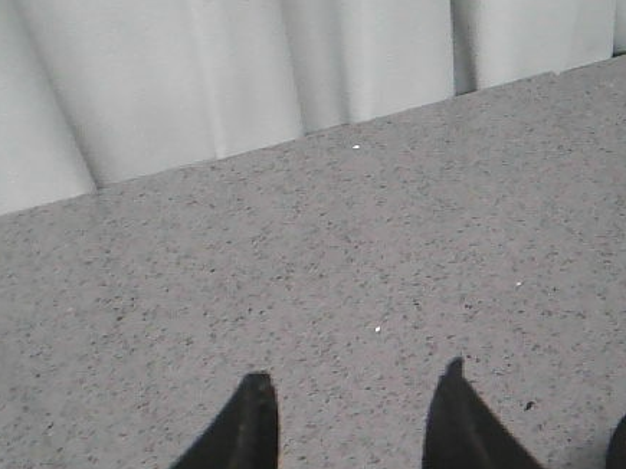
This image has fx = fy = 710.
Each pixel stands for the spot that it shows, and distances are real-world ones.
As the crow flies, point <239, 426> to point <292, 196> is 40.0 cm.
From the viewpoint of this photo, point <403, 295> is 41.9 cm away.
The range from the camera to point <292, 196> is 48.9 cm.
